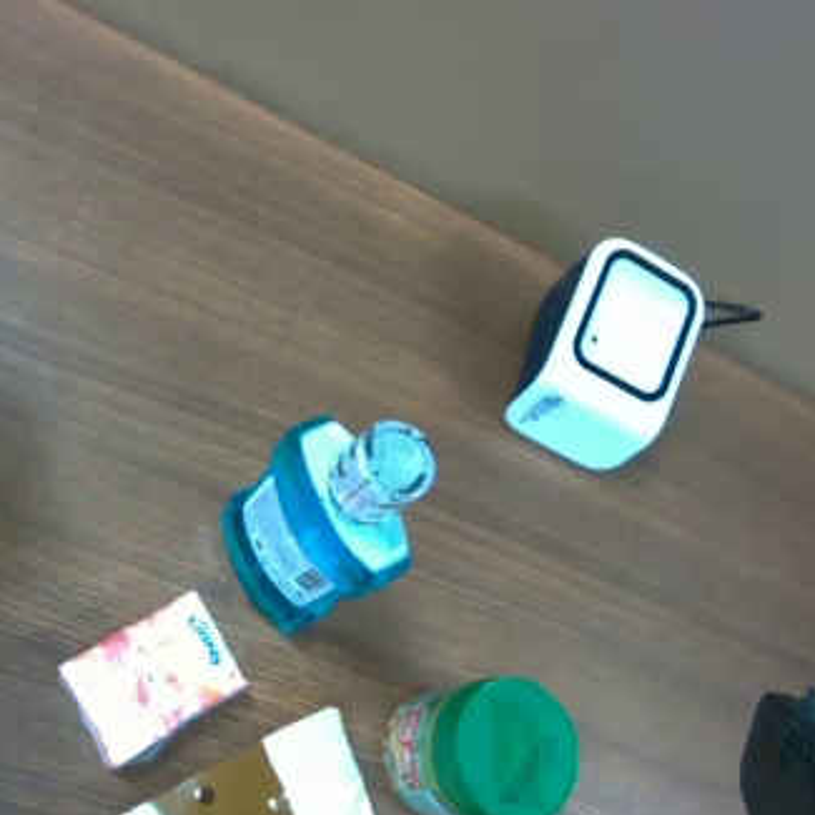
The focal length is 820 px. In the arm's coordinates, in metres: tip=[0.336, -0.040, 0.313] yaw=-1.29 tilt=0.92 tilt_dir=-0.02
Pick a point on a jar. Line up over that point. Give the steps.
Jar: at (480, 753)
Where the gripper would land: (82, 783)
Error right in the picture ~ 0.163 m
Error up in the picture ~ 0.013 m
Picture right, in the arm's axes = (cos(yaw), sin(yaw)) = (cos(-1.29), sin(-1.29)) = (0.277, -0.961)
Picture up, in the arm's axes = (-sin(yaw), cos(yaw)) = (0.961, 0.277)
Move = error right * picture right + error up * picture up = 0.163 * (0.277, -0.961) + 0.013 * (0.961, 0.277) = (0.058, -0.153) m
Target = tip + move = (0.336, -0.040) + (0.058, -0.153) = (0.394, -0.193) m
Length of the move = sqrt(0.058**2 + (-0.153)**2) = 0.164 m
Lined up to begin with (within 0.02 m)? 0.164 >= 0.02, so no
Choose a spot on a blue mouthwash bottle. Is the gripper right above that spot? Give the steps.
Blue mouthwash bottle: at (319, 550)
Where the gripper would land: (82, 783)
Error right in the picture ~ 0.074 m
Error up in the picture ~ 0.090 m
Picture right, in the arm's axes = (cos(yaw), sin(yaw)) = (cos(-1.29), sin(-1.29)) = (0.277, -0.961)
Picture up, in the arm's axes = (-sin(yaw), cos(yaw)) = (0.961, 0.277)
Move = error right * picture right + error up * picture up = 0.074 * (0.277, -0.961) + 0.090 * (0.961, 0.277) = (0.107, -0.046) m
Target = tip + move = (0.336, -0.040) + (0.107, -0.046) = (0.443, -0.086) m
Length of the move = sqrt(0.107**2 + (-0.046)**2) = 0.116 m
Lined up (within 0.02 m)? 0.116 >= 0.02, so no
